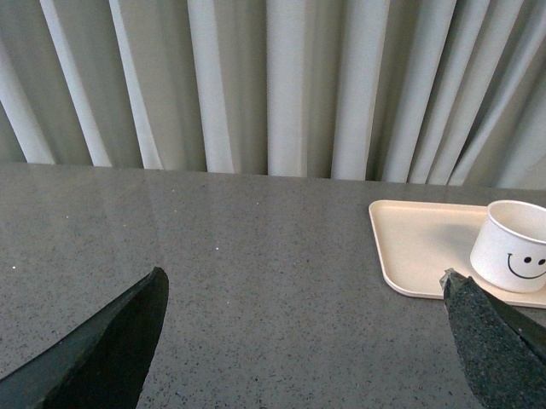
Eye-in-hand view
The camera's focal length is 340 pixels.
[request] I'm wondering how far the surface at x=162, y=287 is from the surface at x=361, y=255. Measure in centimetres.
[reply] 42.3 centimeters
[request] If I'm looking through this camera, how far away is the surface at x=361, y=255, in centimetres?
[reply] 48.6 centimeters
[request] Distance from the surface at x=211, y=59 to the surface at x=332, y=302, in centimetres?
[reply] 43.6 centimeters
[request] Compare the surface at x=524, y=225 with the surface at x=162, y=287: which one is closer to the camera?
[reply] the surface at x=162, y=287
